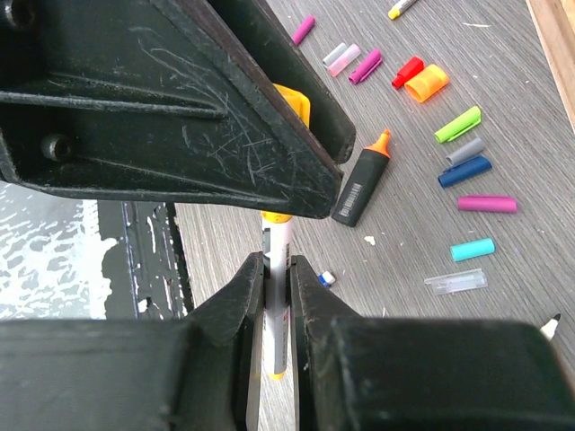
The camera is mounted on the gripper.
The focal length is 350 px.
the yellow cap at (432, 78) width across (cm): 2.4
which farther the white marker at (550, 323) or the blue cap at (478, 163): blue cap
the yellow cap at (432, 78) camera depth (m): 0.331
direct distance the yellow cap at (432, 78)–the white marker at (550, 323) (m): 0.228
